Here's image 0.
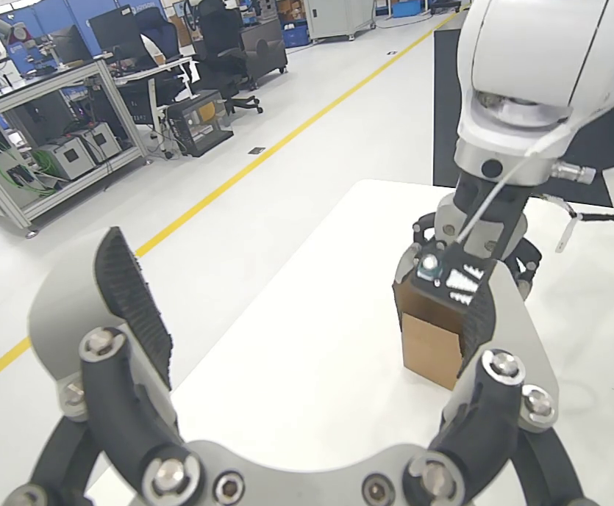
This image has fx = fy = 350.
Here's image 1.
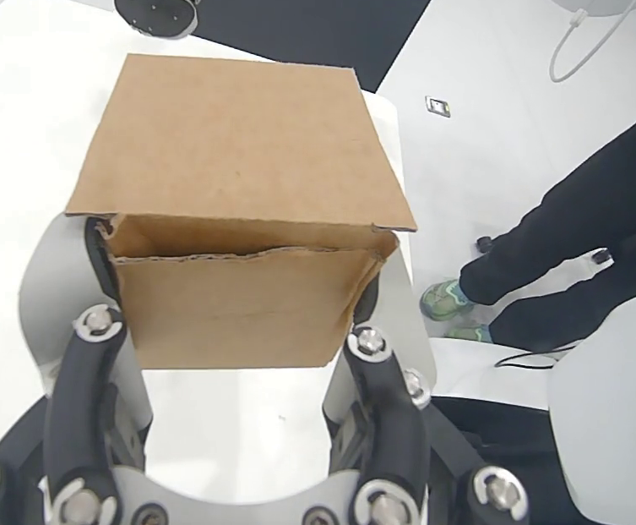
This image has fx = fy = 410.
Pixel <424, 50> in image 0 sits 4.19 metres from the camera.
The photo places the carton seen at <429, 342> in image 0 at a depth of 0.43 metres.
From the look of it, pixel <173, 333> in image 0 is 1.54 metres from the camera.
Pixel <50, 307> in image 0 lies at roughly 0.08 metres from the camera.
